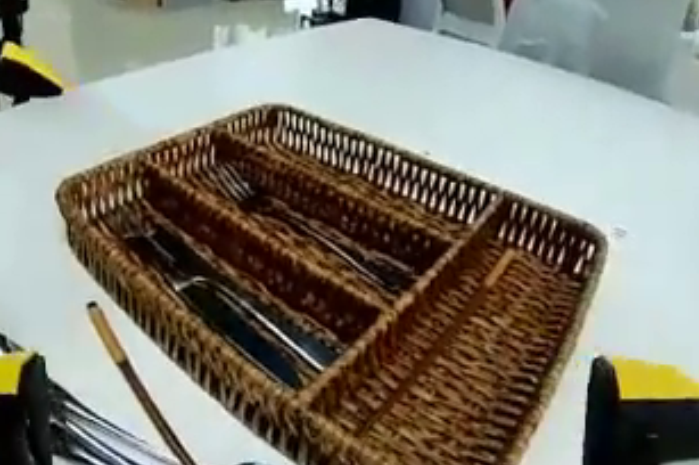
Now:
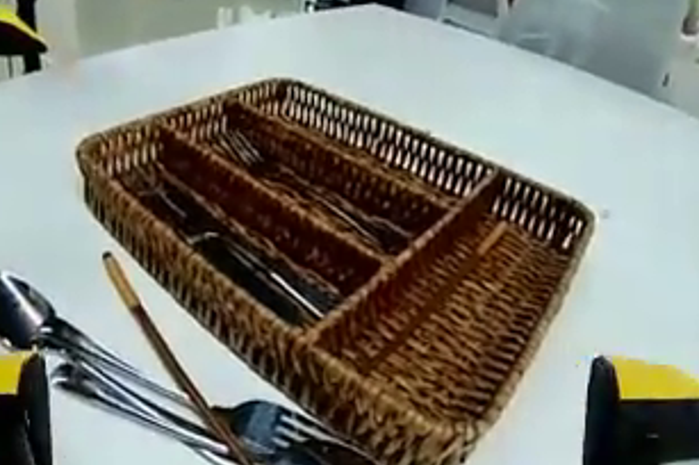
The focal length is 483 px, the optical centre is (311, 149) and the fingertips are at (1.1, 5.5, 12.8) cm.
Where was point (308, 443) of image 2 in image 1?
out of view
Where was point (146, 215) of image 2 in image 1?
[127, 265]
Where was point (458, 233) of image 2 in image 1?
[463, 266]
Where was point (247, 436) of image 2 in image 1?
out of view
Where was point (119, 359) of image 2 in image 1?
[106, 419]
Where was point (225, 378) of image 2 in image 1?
[216, 439]
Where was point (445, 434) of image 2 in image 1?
out of view
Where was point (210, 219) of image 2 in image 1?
[199, 263]
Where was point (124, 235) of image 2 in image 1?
[108, 283]
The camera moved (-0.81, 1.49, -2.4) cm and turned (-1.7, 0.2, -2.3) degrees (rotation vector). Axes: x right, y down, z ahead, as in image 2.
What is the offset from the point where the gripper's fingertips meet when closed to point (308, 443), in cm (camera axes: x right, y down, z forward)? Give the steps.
In image 1: out of view, so can't triangulate
Depth ≈ 20.9 cm
Right of the camera ≈ -0.1 cm
Down from the camera ≈ 14.7 cm
Offset = (right, down, depth) − fingertips = (-0.1, 14.7, 20.9) − (1.1, 5.5, 12.8) = (-1.2, 9.2, 8.1) cm
Between the fingers? no
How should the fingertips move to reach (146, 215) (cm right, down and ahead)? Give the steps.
In image 1: (127, 265)
Lens distortion: too large to triangulate
Depth ≈ 29.3 cm
Right of the camera ≈ -10.5 cm
Down from the camera ≈ 4.2 cm
Offset = (right, down, depth) − fingertips = (-10.5, 4.2, 29.3) − (1.1, 5.5, 12.8) = (-11.6, -1.3, 16.5) cm
Between the fingers? no
